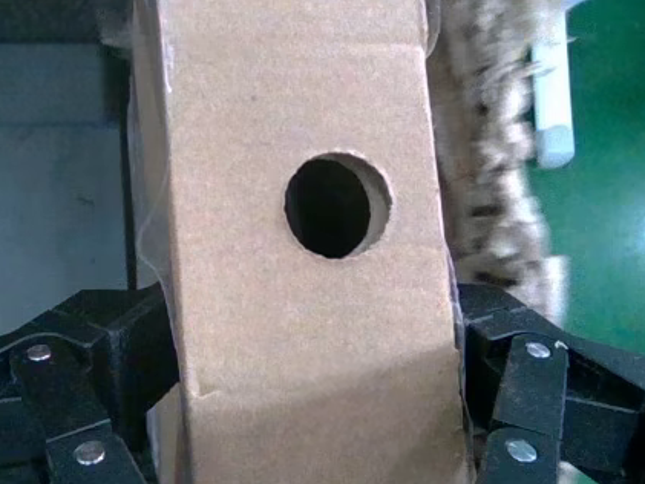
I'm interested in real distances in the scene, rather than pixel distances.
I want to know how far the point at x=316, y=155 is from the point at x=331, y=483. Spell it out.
Six centimetres

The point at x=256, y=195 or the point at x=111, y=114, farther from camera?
The point at x=111, y=114

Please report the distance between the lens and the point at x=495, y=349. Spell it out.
Twelve centimetres

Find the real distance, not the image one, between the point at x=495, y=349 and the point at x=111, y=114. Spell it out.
Twenty-eight centimetres

